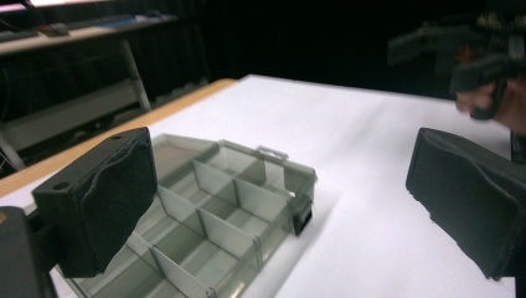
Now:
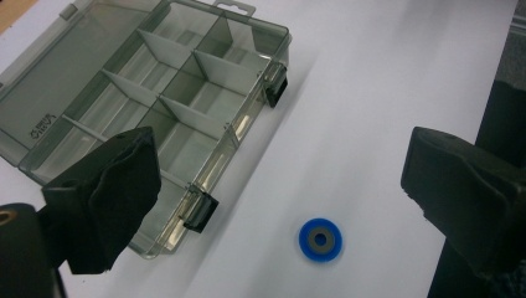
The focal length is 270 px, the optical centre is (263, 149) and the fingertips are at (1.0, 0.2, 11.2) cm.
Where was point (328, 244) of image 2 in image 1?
out of view
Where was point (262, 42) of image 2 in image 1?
[291, 181]
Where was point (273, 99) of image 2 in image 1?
[299, 228]
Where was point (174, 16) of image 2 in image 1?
[220, 157]
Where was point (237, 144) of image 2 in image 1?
[260, 265]
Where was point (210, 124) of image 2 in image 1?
[239, 239]
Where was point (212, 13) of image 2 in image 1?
[253, 155]
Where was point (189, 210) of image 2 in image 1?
out of view
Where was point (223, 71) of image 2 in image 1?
[257, 198]
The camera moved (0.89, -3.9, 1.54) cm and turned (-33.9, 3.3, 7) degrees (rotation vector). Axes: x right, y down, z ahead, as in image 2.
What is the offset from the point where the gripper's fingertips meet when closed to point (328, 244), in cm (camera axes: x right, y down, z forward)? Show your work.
Same point in image 1: out of view, so can't triangulate
Depth ~ 18.4 cm
Right of the camera = (x - centre x) * depth / focal length = (328 - 263) * 18.4 / 270 = 4.4 cm
Down from the camera = (y - centre y) * depth / focal length = (244 - 149) * 18.4 / 270 = 6.5 cm
From the fingertips = (right, down, depth) - fingertips = (4.4, 6.5, 18.4) - (1.0, 0.2, 11.2) = (3.4, 6.3, 7.2) cm
Between the fingers? no
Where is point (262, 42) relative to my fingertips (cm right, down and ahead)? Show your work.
Same point in image 1: (291, 181)
Lens distortion: small
Corrected for the turn = (291, 181) rotated by (33.9, -3.3, -7) degrees = (271, 8)
Shift in y = 8 - 42 = -34 px
Pixels from centre = 8 - 149 = -141 px
Depth = (focal length * move down - pixels from centre * move ahead) / shift = (270 * (-3.9) - (-141) * 1.54) / (-34) = (-1053 - (-217.14)) / (-34) = -835.86 / (-34) = 24.6 cm
Right of the camera = (x - centre x) * depth / focal length = (262 - 263) * 24.6 / 270 = -0.1 cm
Down from the camera = (y - centre y) * depth / focal length = (42 - 149) * 24.6 / 270 = -9.7 cm
From the fingertips = (right, down, depth) - fingertips = (-0.1, -9.7, 24.6) - (1.0, 0.2, 11.2) = (-1.1, -9.9, 13.4) cm
Between the fingers? no
